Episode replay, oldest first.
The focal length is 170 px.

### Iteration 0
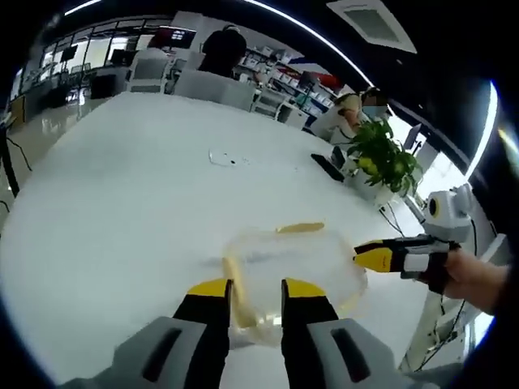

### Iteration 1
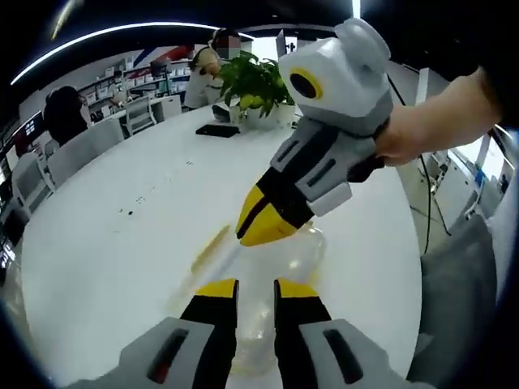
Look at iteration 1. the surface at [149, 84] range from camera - 320.6 centimeters
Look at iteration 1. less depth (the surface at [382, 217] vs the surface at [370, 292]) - The surface at [370, 292]
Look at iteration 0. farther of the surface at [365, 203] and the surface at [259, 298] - The surface at [365, 203]
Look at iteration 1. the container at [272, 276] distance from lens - 21.4 centimeters
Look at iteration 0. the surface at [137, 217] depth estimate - 19.1 centimeters
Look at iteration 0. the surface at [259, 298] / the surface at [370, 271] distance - 27.7 centimeters
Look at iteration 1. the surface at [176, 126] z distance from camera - 71.5 centimeters
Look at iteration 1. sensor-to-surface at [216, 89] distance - 113.2 centimeters
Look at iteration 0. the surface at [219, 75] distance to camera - 73.2 centimeters
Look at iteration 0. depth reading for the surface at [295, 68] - 424.2 centimeters
